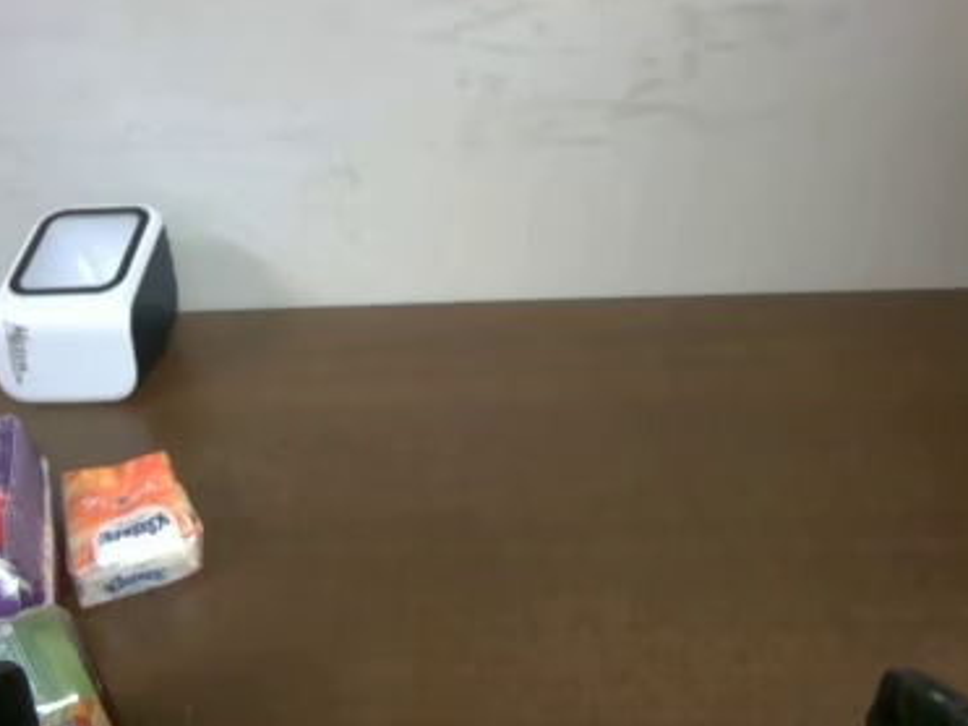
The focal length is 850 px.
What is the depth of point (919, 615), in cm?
33.4
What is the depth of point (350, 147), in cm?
58.1
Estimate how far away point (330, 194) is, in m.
0.597
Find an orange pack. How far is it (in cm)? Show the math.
Pixel: (131, 520)
Opposite edges: (69, 541), (192, 508)
Span in pixels = √((192 - 69)² + (541 - 508)²) = 127 px
Real span ≈ 5.2 cm
Distance = focal length × real span / span in pixels = 850 × 5.2 / 127 = 34.8 cm
